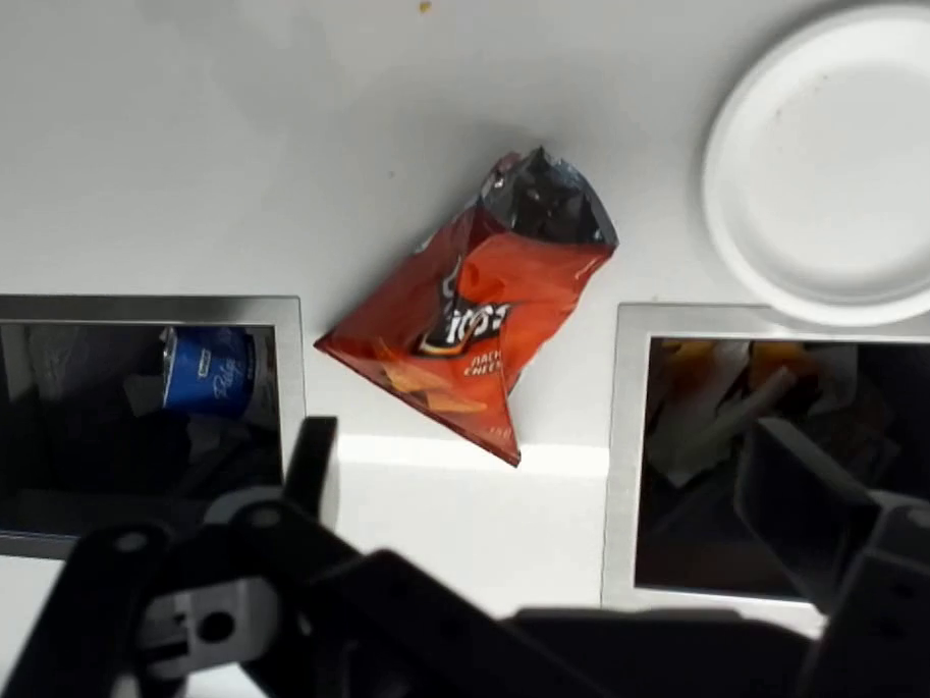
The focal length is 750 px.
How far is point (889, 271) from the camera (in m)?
0.38
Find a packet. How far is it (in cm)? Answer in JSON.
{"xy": [443, 337], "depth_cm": 34.1}
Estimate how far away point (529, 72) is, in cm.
39.0
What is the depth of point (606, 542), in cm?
44.1
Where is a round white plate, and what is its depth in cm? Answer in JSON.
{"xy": [873, 164], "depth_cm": 36.7}
